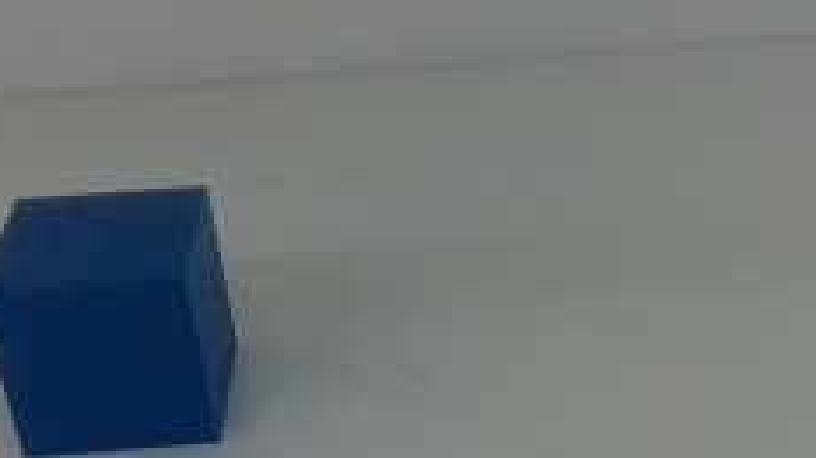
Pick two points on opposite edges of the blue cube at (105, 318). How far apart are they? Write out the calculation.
True size: about 7.1 cm
Opposite edges: (95, 192), (116, 450)
Apparent size = sqrt((116 - 95)^2 + (450 - 192)^2) = 259 px
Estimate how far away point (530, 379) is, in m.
0.434
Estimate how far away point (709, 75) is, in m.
0.612
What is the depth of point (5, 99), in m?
0.626
